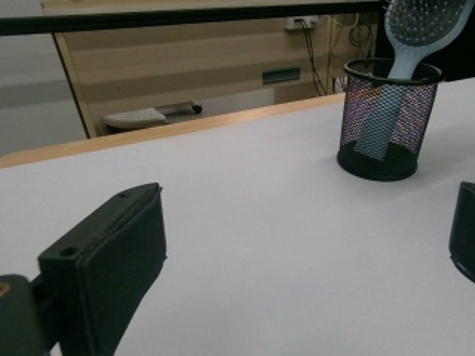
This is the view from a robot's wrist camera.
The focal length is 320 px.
The camera is separated from the cup at pixel (388, 104) by 10.9 in.
To fit around the cup at pixel (388, 104), the fingers should spread 3.0 in.
